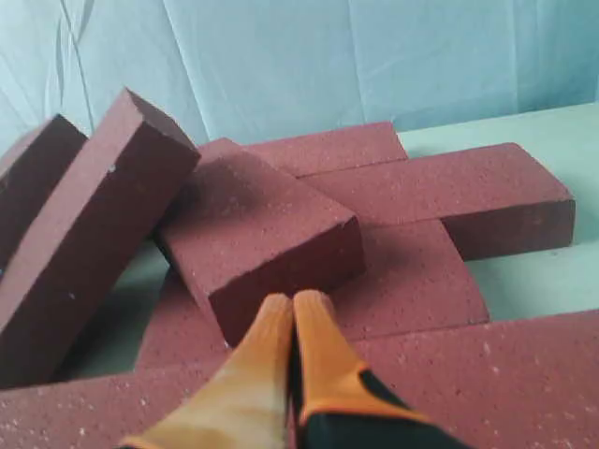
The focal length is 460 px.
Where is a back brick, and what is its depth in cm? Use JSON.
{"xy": [328, 150], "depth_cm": 54.2}
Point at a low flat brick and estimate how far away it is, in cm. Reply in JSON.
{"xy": [412, 271], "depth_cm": 33.5}
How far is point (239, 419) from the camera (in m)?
0.065
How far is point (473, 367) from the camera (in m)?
0.254
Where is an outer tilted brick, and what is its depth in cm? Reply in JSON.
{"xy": [28, 169], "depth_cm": 45.1}
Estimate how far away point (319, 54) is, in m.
0.641
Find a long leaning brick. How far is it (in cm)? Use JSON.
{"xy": [94, 235], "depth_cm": 33.1}
